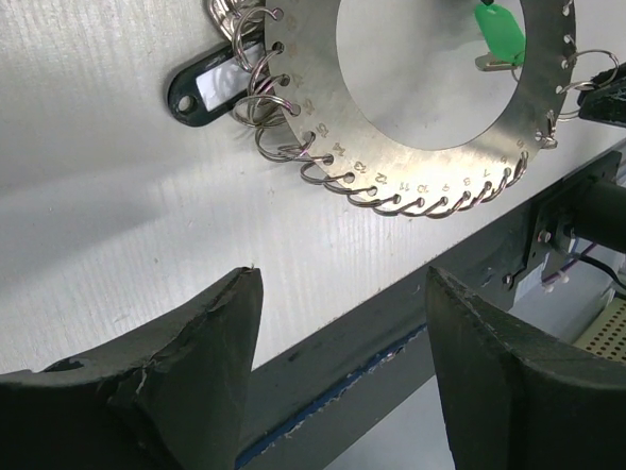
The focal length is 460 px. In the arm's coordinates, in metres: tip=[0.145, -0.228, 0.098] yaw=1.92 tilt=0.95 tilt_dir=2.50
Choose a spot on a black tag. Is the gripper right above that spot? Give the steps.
Black tag: at (202, 86)
Going straight down, the gripper lands at: (214, 218)
Error right in the image ≈ -0.002 m
Error up in the image ≈ 0.054 m
Image right, in the arm's axes = (cos(yaw), sin(yaw)) = (cos(1.92), sin(1.92)) = (-0.342, 0.940)
Image up, in the arm's axes = (-sin(yaw), cos(yaw)) = (-0.940, -0.342)
Move = error right × image right + error up × image up = -0.002 × (-0.342, 0.940) + 0.054 × (-0.940, -0.342) = (-0.050, -0.020) m
New position = tip + move = (0.145, -0.228) + (-0.050, -0.020) = (0.095, -0.248) m
Length of the move = √((-0.050)² + (-0.020)²) = 0.054 m
Lined up (within 0.02 m)? 0.054 ≥ 0.02, so no
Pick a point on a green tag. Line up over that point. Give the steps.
Green tag: at (500, 32)
Going straight down, the gripper lands at: (214, 218)
Error right in the image ≈ 0.156 m
Error up in the image ≈ 0.070 m
Image right, in the arm's axes = (cos(yaw), sin(yaw)) = (cos(1.92), sin(1.92)) = (-0.342, 0.940)
Image up, in the arm's axes = (-sin(yaw), cos(yaw)) = (-0.940, -0.342)
Move = error right × image right + error up × image up = 0.156 × (-0.342, 0.940) + 0.070 × (-0.940, -0.342) = (-0.119, 0.123) m
New position = tip + move = (0.145, -0.228) + (-0.119, 0.123) = (0.026, -0.105) m
Length of the move = √((-0.119)² + 0.123²) = 0.171 m
Lined up before moving (within 0.02 m)? 0.171 ≥ 0.02, so no
